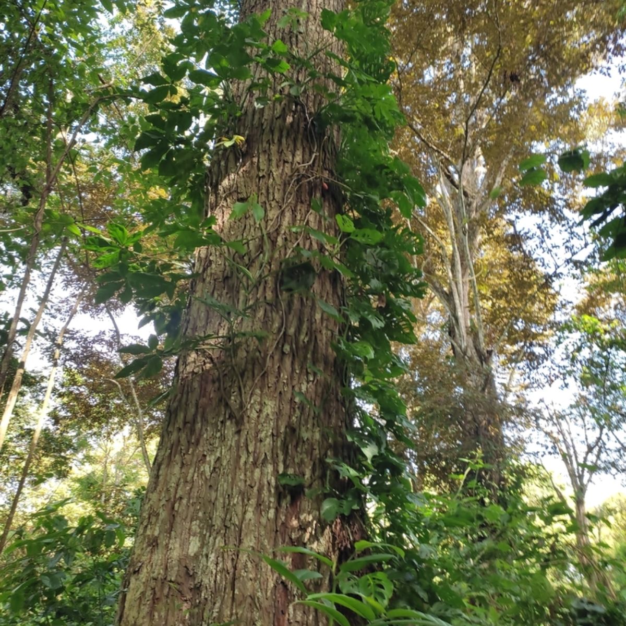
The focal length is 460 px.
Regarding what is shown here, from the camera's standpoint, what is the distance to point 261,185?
52.6 inches

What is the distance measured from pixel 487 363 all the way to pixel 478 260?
2531mm

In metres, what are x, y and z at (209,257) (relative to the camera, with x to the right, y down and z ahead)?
(-0.29, -0.15, 1.27)

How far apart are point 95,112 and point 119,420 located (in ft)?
17.5

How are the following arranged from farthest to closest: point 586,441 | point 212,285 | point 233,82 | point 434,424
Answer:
point 586,441 > point 434,424 > point 233,82 > point 212,285

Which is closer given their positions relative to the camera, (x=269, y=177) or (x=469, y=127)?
(x=269, y=177)

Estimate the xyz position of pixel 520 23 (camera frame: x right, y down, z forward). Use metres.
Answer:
(2.58, -3.60, 5.71)

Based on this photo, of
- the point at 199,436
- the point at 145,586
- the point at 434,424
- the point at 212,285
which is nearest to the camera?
the point at 145,586

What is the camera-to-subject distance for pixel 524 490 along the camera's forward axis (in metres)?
4.39

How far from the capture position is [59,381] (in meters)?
6.55

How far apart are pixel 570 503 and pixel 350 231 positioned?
628 centimetres

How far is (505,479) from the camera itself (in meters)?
4.73

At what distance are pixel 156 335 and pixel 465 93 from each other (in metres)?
7.00

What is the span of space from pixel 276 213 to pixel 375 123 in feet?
1.67

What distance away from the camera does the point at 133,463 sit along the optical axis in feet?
37.9

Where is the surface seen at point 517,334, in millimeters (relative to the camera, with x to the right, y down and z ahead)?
(3471, 367, 7781)

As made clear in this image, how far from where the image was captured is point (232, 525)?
0.90 m

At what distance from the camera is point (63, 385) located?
6527 millimetres

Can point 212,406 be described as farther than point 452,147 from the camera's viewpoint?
No

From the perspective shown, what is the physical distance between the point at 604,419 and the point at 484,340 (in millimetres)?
1802

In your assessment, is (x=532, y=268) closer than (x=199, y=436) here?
No

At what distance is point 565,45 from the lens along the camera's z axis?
6004 mm

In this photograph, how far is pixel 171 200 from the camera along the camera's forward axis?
1.73 m
